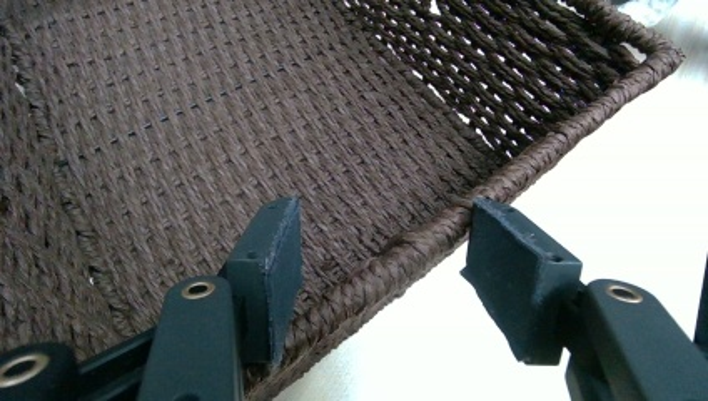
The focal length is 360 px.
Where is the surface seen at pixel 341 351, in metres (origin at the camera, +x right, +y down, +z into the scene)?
(-0.007, 0.083, 0.199)

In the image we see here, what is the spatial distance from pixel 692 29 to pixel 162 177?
54.3 centimetres

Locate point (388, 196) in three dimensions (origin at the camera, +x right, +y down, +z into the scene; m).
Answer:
(0.022, -0.003, 0.232)

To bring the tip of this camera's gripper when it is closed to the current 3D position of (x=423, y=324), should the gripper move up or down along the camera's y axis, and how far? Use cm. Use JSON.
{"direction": "down", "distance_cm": 6.5}

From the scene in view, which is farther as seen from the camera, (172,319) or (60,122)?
(60,122)

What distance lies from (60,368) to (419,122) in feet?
0.784

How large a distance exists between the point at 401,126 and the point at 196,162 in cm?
14.0

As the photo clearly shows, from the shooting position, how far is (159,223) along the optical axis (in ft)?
0.696

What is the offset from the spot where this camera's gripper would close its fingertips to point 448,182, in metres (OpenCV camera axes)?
(0.051, -0.019, 0.122)

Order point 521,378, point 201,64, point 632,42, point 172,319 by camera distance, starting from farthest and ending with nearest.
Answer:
point 201,64 > point 521,378 > point 632,42 > point 172,319

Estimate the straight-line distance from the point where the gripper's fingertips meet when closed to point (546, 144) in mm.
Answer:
74

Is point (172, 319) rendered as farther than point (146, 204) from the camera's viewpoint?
No

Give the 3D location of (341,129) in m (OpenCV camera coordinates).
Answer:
(-0.009, -0.050, 0.254)

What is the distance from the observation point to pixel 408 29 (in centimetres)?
28.0

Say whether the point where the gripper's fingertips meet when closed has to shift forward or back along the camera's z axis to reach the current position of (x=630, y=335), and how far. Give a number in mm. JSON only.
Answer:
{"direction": "back", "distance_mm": 57}

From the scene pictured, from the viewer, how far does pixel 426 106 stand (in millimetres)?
266

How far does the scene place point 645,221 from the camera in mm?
263

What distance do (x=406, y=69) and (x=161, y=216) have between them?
20.3 centimetres

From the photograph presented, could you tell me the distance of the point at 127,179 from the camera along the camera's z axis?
0.729ft

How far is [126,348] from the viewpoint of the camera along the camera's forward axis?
0.201 feet

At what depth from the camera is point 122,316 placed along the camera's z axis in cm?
18.3

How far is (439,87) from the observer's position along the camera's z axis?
268mm

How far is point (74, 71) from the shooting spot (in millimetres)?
254

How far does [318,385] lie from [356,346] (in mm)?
28

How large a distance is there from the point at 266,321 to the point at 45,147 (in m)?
0.231

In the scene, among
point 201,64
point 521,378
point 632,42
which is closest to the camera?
point 632,42
